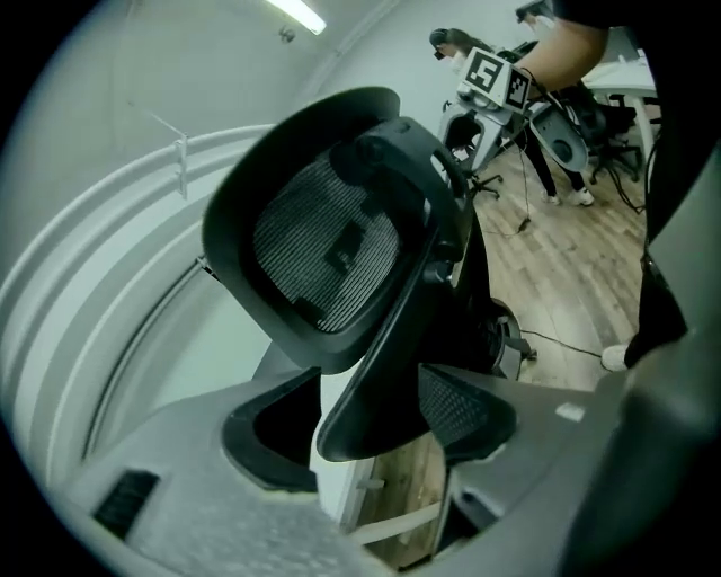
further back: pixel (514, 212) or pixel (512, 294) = Pixel (514, 212)
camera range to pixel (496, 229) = 1.35 metres
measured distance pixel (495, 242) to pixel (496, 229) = 0.18 metres
